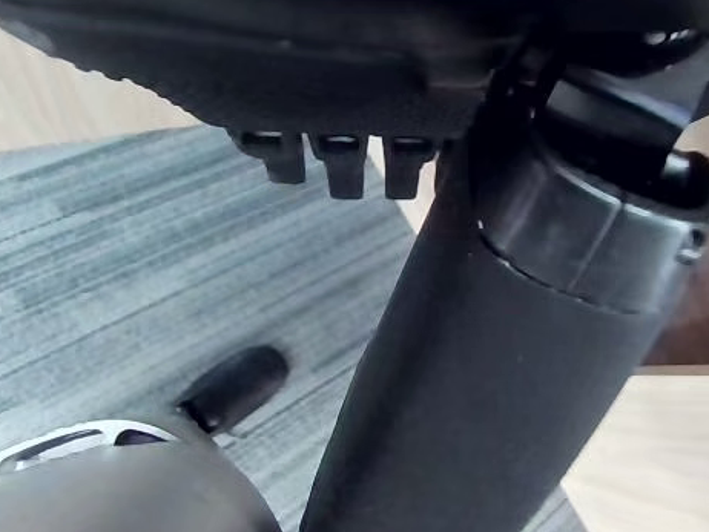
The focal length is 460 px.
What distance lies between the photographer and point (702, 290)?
2.163ft

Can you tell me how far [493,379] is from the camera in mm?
53

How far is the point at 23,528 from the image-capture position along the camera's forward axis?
0.086 metres

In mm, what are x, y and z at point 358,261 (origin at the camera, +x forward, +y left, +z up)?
(633, -5, 6)

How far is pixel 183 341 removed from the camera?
22.35 inches

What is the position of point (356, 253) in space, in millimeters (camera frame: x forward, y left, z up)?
(635, -2, 16)

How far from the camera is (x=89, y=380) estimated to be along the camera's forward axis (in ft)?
1.778

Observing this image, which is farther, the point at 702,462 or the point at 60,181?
the point at 60,181

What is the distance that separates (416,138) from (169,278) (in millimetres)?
539

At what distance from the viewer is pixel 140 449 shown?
0.117 metres

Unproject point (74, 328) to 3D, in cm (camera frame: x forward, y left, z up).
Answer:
(55.0, 30.8, -7.0)

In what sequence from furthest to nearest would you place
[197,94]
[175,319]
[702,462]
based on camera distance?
1. [175,319]
2. [702,462]
3. [197,94]

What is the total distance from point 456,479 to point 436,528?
0.010 metres

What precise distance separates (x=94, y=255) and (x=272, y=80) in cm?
58.3

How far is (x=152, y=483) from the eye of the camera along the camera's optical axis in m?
0.102

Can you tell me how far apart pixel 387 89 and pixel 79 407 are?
1.923 feet

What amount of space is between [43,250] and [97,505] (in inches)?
22.00

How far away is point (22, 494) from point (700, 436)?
1.376 feet

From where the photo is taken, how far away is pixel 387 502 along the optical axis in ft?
0.214

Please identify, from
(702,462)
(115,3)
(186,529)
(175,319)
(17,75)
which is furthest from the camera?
(175,319)

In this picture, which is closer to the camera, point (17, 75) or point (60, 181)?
point (17, 75)

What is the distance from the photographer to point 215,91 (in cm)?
6.9
